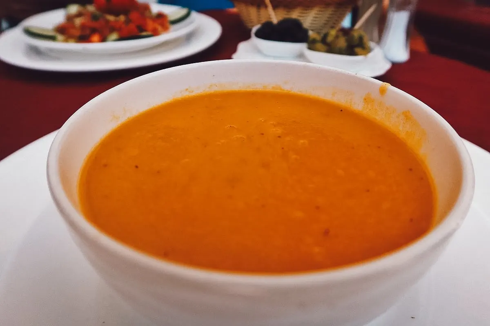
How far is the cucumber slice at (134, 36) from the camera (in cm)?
41.0
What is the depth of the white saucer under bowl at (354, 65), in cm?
37.0
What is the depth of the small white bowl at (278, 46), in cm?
39.9
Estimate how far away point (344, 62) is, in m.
0.37
